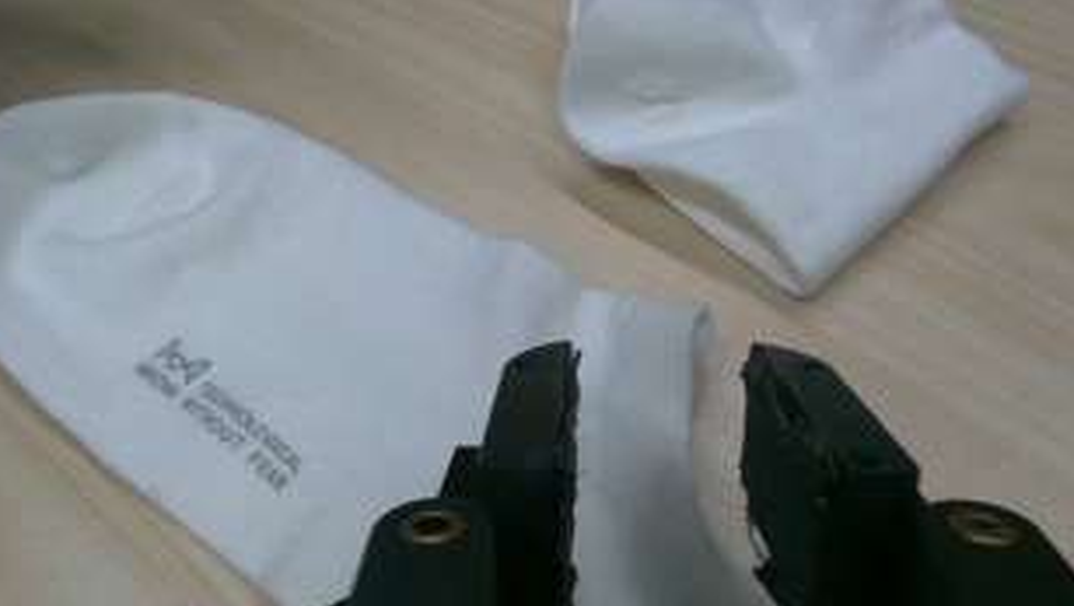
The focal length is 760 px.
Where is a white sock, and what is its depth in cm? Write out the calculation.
Pixel: (183, 260)
Endpoints: (232, 562), (470, 234)
Size in pixels = sqrt((470 - 232)^2 + (562 - 234)^2) = 405 px
Physical size: about 7.9 cm
Distance from the camera = focal length * physical size / size in pixels = 760 * 7.9 / 405 = 14.8 cm
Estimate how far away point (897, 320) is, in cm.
15.4
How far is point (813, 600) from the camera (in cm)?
7.6
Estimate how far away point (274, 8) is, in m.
0.213
